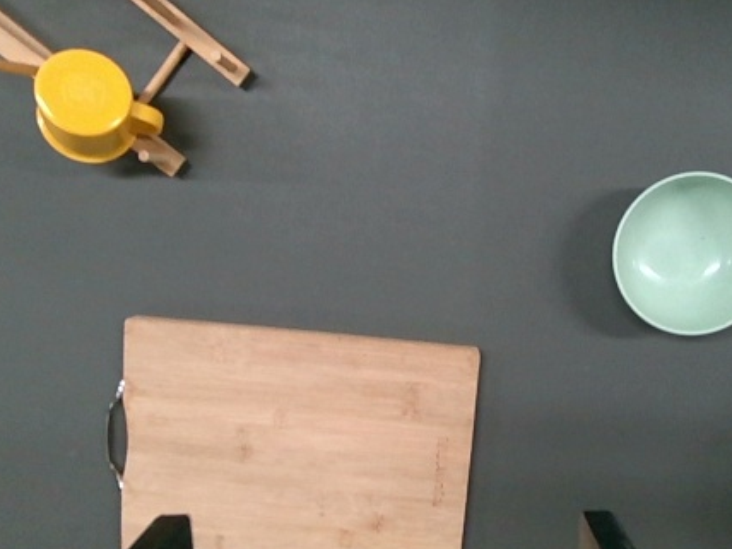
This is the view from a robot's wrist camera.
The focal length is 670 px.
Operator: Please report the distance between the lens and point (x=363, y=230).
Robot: 611 millimetres
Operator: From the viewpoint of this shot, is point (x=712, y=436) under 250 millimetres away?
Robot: no
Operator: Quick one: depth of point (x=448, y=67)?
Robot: 589 millimetres
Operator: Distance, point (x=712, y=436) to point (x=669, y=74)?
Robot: 333 millimetres
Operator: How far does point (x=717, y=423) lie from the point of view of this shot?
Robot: 581 millimetres
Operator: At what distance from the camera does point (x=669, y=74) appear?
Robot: 564 millimetres
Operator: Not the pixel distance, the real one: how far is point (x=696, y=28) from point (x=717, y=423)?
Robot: 356 millimetres
